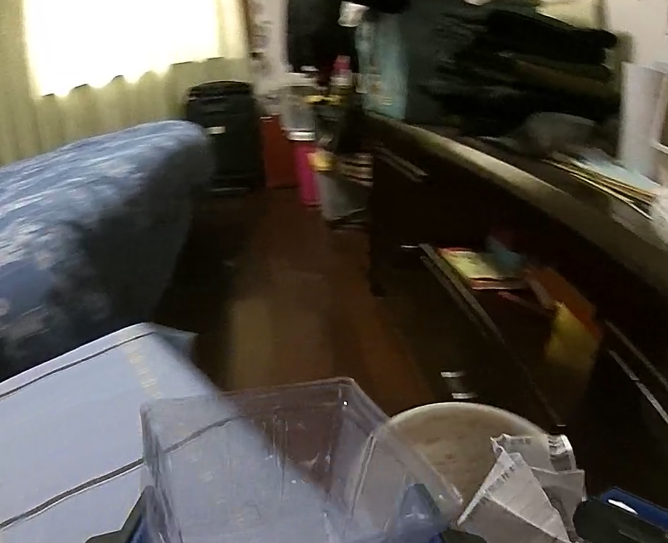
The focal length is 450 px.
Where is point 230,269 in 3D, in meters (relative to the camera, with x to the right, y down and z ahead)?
(-0.422, -0.014, 1.808)

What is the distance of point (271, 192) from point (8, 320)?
2513 mm

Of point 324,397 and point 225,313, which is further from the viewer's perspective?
point 225,313

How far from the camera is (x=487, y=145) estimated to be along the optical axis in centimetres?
73.6

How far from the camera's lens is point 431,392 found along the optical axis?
3.337ft

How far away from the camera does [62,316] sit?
0.51 meters

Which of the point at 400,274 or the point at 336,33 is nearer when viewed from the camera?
the point at 400,274

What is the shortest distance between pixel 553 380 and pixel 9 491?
653 millimetres

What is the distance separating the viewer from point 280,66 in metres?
2.84

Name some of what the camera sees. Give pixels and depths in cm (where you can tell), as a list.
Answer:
- crumpled paper (531,497): 14.2 cm
- clear plastic container (275,533)

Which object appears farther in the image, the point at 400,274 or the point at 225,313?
the point at 225,313

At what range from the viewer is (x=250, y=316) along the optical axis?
1.47 m

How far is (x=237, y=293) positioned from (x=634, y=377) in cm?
141.7

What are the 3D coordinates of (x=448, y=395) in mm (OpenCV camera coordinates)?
(248, 254, 904)

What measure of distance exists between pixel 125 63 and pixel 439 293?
9.119 ft

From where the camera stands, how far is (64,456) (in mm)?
266

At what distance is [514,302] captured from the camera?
78.4cm

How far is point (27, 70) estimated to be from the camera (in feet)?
7.96
